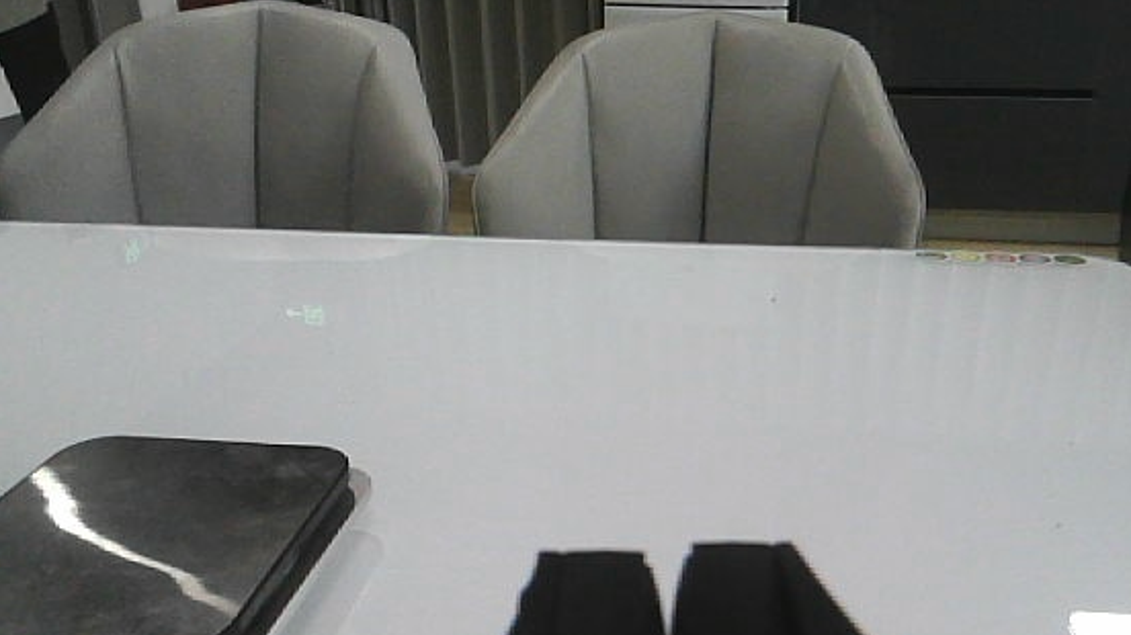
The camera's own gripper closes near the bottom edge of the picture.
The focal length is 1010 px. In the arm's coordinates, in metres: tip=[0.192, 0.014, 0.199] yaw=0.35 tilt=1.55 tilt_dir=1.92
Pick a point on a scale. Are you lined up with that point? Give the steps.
Scale: pixel (154, 556)
Spot straight below the gripper: (669, 623)
Gap right in the image ≈ -0.197 m
Gap up in the image ≈ 0.233 m
Image right, in the arm's axes = (cos(yaw), sin(yaw)) = (cos(0.35), sin(0.35)) = (0.939, 0.343)
Image up, in the arm's axes = (-sin(yaw), cos(yaw)) = (-0.343, 0.939)
Move = gap right · image right + gap up · image up = -0.197 · (0.939, 0.343) + 0.233 · (-0.343, 0.939) = (-0.265, 0.151) m
New position = tip + move = (0.192, 0.014) + (-0.265, 0.151) = (-0.073, 0.165) m
Length of the move = √((-0.265)² + 0.151²) = 0.305 m
Lined up (within 0.02 m)? 0.305 ≥ 0.02, so no
